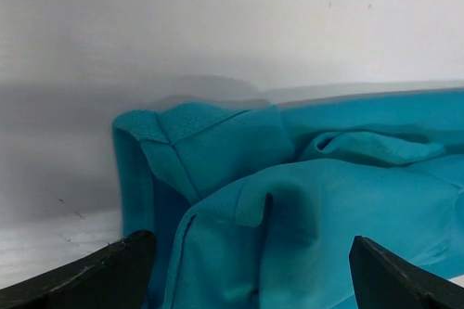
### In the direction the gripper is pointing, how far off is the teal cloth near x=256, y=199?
6 mm

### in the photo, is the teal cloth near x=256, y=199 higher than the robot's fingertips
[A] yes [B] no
A

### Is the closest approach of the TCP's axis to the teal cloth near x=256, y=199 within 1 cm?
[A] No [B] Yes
A

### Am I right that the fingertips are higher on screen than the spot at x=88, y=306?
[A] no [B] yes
B

